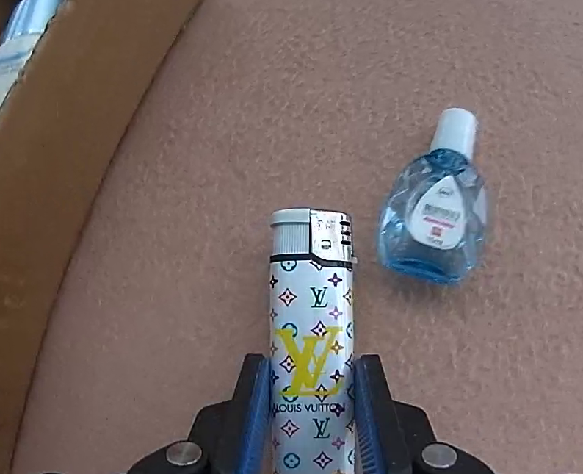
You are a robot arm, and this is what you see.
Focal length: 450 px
Checking: how far is the spot at (x=134, y=8) from my camera right now (cm)?
15 centimetres.

Depth estimate for the spot at (x=423, y=139), please. Measure in cm.
15 centimetres.

Along the viewing direction, how far away is the spot at (x=208, y=40) (cm)?
18 centimetres.

How much more distant than the spot at (x=332, y=434) is the spot at (x=192, y=198) (cm)?
5 centimetres.

